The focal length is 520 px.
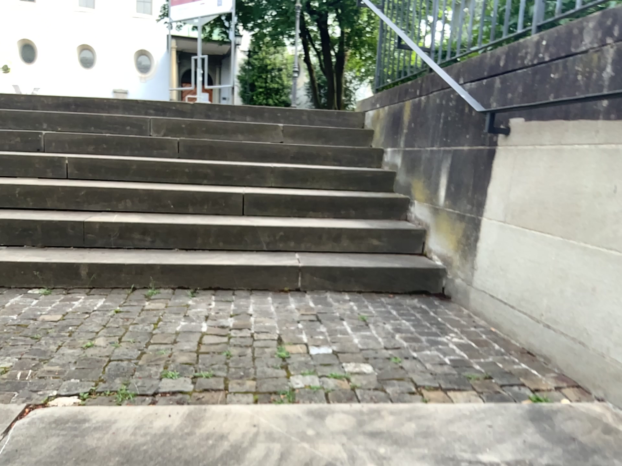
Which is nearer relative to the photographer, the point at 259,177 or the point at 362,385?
the point at 362,385

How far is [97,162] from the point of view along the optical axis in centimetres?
352

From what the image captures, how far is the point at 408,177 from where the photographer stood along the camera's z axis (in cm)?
334

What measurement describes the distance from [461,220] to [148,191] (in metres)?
1.85

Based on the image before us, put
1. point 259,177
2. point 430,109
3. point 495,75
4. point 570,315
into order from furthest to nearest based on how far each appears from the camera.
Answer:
point 259,177, point 430,109, point 495,75, point 570,315

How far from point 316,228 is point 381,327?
900 mm

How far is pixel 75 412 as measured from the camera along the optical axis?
4.49 ft

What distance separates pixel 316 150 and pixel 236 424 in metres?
2.90

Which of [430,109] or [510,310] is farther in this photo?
[430,109]

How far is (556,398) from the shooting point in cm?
160

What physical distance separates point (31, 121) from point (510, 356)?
375 cm

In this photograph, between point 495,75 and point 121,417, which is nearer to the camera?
point 121,417

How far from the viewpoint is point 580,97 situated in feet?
5.83

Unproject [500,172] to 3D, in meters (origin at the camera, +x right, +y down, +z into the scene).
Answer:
(0.83, -0.26, 2.24)

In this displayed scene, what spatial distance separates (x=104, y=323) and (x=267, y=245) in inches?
38.9

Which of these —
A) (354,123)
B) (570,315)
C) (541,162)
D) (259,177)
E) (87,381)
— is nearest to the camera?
(87,381)

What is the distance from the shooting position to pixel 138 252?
261cm

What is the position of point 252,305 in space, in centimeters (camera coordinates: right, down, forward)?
(-25, 34, 242)

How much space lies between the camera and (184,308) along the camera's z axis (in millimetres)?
2332

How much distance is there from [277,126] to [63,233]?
2.10m

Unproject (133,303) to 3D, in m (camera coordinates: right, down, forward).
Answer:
(-0.78, 0.32, 2.36)

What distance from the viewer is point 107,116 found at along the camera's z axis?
13.9 feet

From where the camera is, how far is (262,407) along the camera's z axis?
1.45 metres
